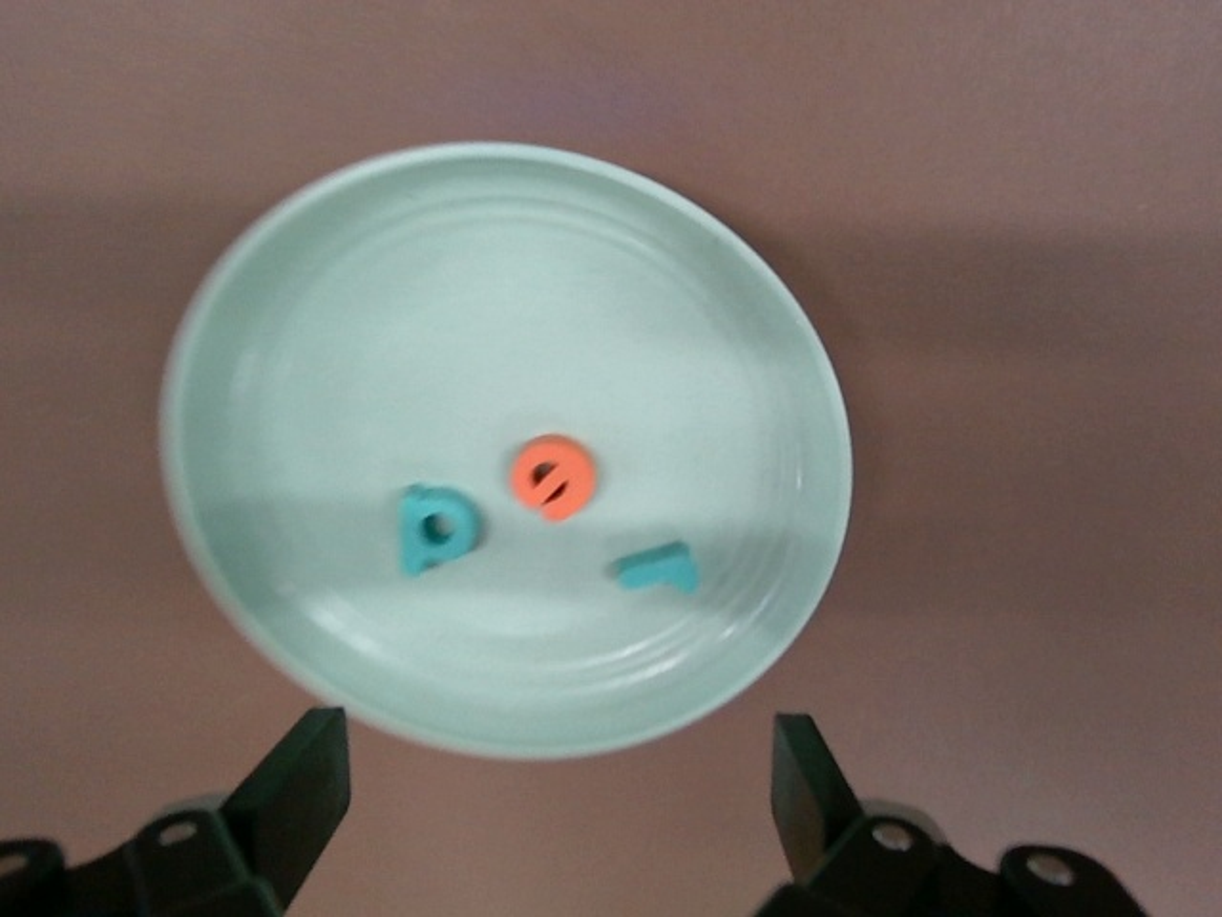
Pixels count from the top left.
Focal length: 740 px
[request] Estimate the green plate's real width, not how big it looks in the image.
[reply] ~19.7 cm
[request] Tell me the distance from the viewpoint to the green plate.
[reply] ~21.3 cm
